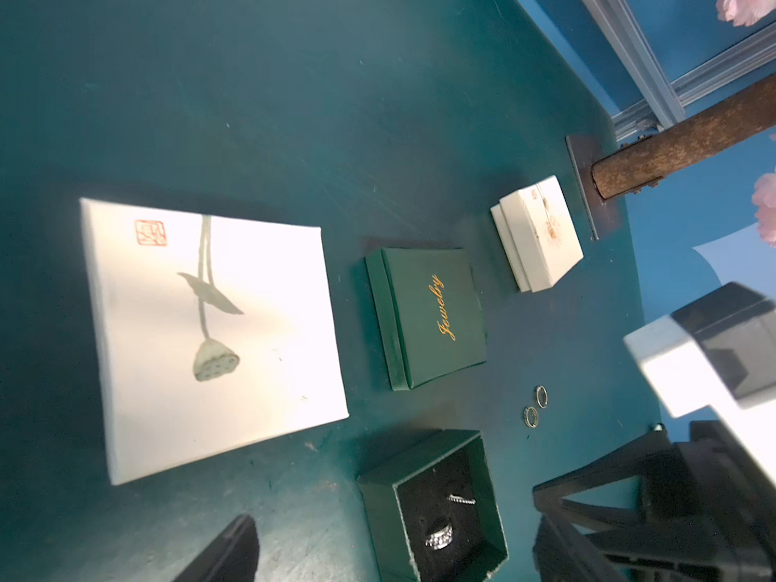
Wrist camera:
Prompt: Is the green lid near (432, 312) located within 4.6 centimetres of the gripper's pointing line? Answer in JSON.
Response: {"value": true}

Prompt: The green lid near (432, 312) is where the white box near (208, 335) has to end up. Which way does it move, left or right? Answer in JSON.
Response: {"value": "right"}

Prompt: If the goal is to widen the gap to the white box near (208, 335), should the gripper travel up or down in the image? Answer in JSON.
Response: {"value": "down"}

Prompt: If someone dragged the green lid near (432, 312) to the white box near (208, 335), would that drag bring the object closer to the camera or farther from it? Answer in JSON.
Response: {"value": "closer"}

